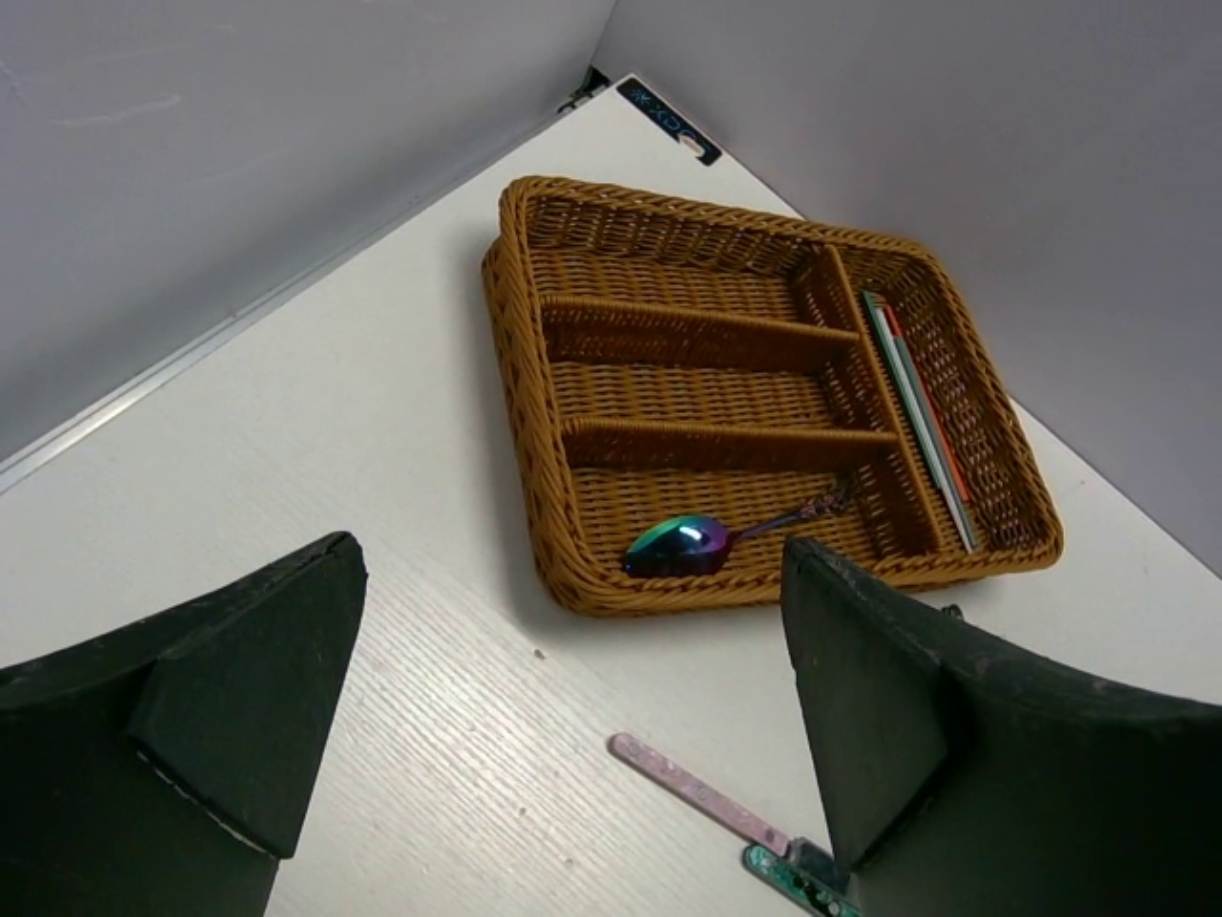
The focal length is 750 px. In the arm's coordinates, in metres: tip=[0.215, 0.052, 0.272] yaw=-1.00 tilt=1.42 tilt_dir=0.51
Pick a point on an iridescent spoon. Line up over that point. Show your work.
Iridescent spoon: at (684, 545)
Going straight down, the gripper lands at: (362, 750)
Gap right in the image ≈ 0.163 m
Gap up in the image ≈ 0.122 m
Image right, in the arm's axes = (cos(yaw), sin(yaw)) = (cos(-1.00), sin(-1.00)) = (0.540, -0.841)
Image up, in the arm's axes = (-sin(yaw), cos(yaw)) = (0.841, 0.540)
Move = gap right × image right + gap up × image up = 0.163 × (0.540, -0.841) + 0.122 × (0.841, 0.540) = (0.191, -0.071) m
Target = tip + move = (0.215, 0.052) + (0.191, -0.071) = (0.406, -0.019) m
Distance to move = √(0.191² + (-0.071)²) = 0.204 m
Lined up before the move (within 0.02 m)? 0.204 ≥ 0.02, so no
